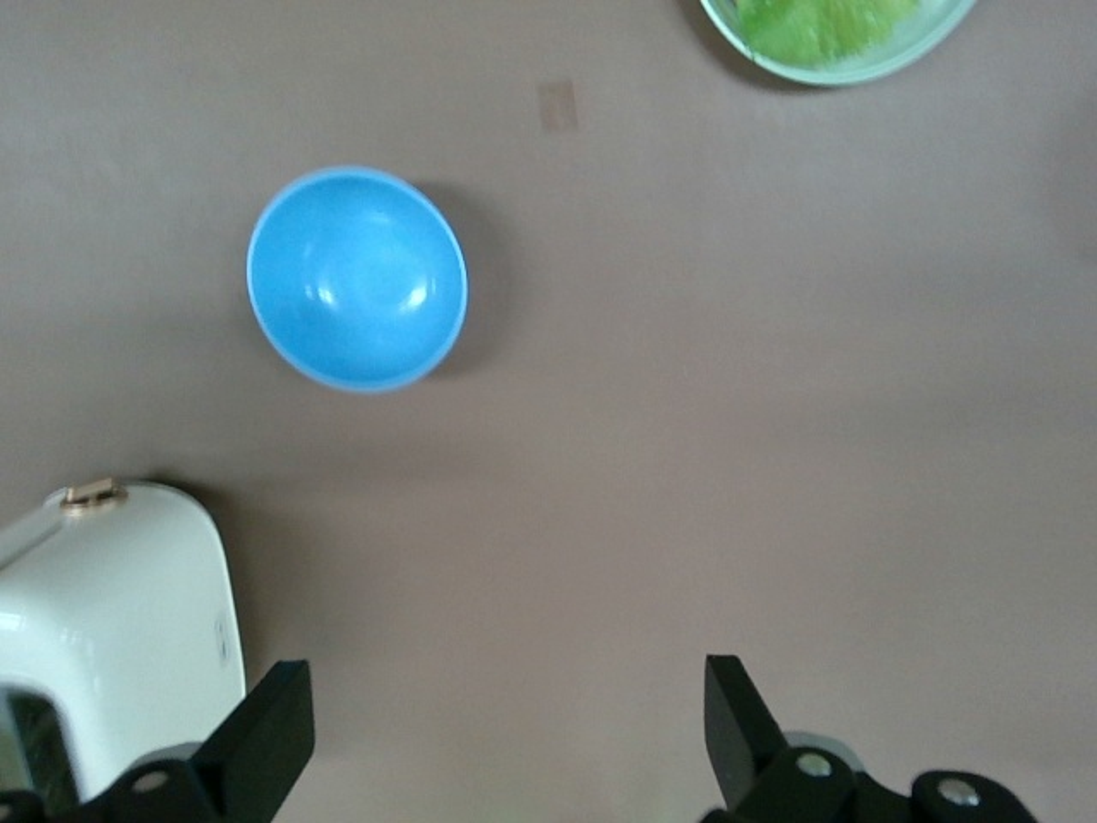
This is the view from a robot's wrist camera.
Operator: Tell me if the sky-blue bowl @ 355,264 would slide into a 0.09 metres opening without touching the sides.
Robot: nope
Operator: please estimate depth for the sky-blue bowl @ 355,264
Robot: 446 millimetres
